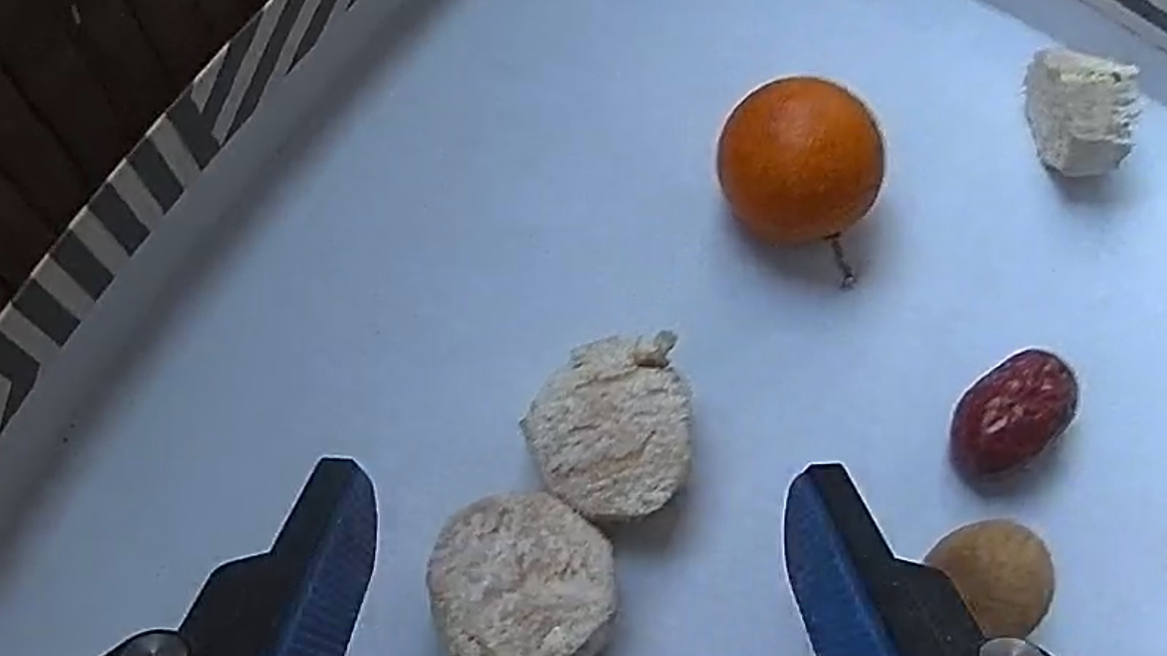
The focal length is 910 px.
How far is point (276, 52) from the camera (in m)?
0.170
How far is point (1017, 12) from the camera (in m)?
0.210
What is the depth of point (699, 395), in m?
0.169
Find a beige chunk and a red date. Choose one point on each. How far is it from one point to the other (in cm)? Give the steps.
Beige chunk: pixel (607, 420), depth ~ 14.8 cm
Red date: pixel (1027, 399), depth ~ 15.1 cm
Offset across the image ~ 7.8 cm
Depth offset = 15.1 - 14.8 = 0.3 cm
Distance = sqrt(offset across the image**2 + depth offset**2) = sqrt(7.8**2 + 0.3**2) = 7.8 cm
